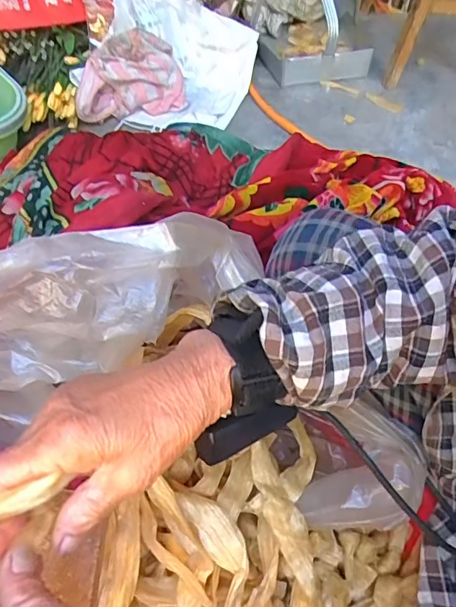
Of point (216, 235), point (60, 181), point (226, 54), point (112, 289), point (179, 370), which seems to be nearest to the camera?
point (179, 370)

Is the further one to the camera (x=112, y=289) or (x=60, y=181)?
(x=60, y=181)

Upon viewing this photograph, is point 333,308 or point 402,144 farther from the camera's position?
point 402,144

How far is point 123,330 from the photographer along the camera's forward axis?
0.326 meters

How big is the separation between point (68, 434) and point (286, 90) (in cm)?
104.9

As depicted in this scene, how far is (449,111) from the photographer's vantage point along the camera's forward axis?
43.39 inches

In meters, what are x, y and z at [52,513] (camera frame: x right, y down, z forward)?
(-0.097, 0.116, 0.262)

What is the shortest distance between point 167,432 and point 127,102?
94.2 centimetres

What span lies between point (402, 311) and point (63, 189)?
43.4 cm

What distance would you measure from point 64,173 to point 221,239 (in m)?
0.295

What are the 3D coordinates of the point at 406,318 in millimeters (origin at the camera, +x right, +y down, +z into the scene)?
(102, 8, 271)

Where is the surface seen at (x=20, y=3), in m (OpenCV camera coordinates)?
(-0.421, -0.610, 0.964)

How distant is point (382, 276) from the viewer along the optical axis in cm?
27.7

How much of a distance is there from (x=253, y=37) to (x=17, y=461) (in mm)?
1149

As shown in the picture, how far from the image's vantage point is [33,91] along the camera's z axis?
3.269ft

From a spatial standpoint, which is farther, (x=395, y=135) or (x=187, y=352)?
(x=395, y=135)

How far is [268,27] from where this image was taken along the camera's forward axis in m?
1.207

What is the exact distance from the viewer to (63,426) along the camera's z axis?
233 millimetres

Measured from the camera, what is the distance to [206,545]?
1.130ft

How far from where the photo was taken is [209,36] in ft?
3.601

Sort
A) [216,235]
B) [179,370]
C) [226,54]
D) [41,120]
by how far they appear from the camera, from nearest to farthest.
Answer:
[179,370]
[216,235]
[41,120]
[226,54]

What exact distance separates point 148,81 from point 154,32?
0.135 meters

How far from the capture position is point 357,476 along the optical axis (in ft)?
1.223
